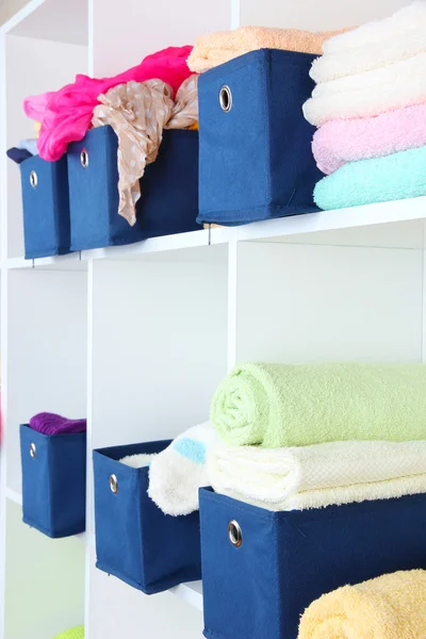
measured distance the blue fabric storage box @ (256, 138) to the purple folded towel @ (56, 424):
3.2 feet
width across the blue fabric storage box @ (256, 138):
0.5 feet
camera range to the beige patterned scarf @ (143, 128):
6.8 feet
